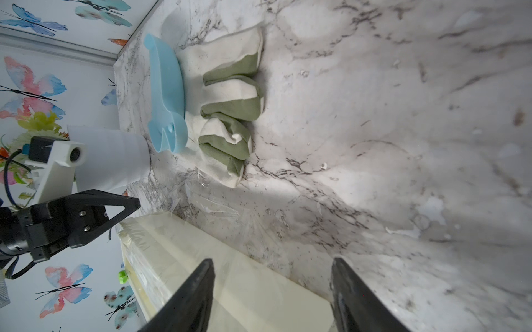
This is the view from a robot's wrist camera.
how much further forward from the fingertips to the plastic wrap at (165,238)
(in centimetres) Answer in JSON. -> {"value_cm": 11.6}
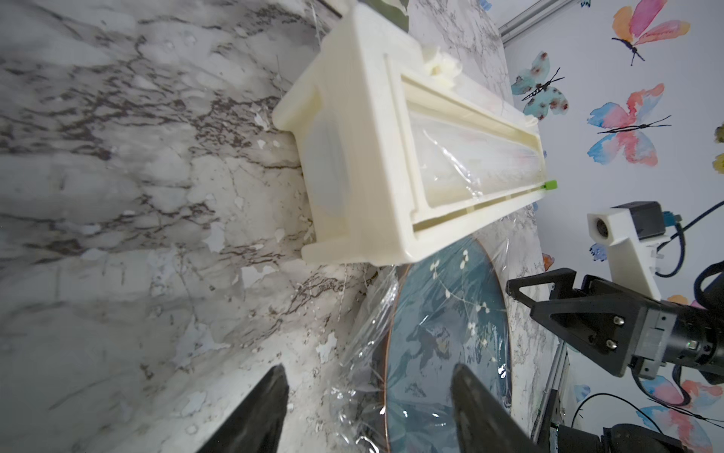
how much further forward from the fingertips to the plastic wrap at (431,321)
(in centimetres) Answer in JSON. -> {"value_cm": 9.1}
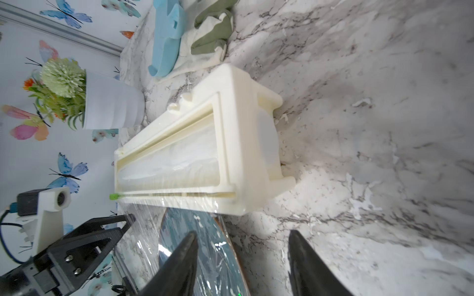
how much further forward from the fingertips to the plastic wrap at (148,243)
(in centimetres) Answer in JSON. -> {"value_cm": 20.1}
